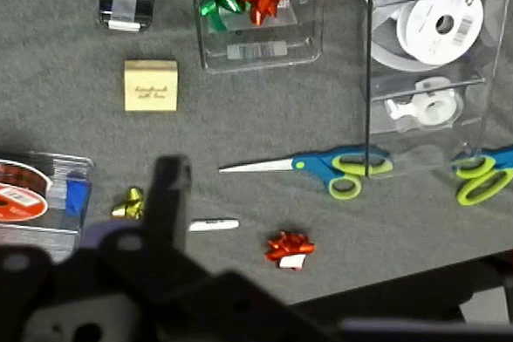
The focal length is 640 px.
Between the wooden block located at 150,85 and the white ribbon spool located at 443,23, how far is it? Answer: They're about 296 mm apart.
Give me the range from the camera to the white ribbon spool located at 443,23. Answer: Somewhere near 630 mm.
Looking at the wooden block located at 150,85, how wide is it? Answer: About 54 mm, judging by the image.
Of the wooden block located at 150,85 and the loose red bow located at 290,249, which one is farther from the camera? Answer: That's the loose red bow.
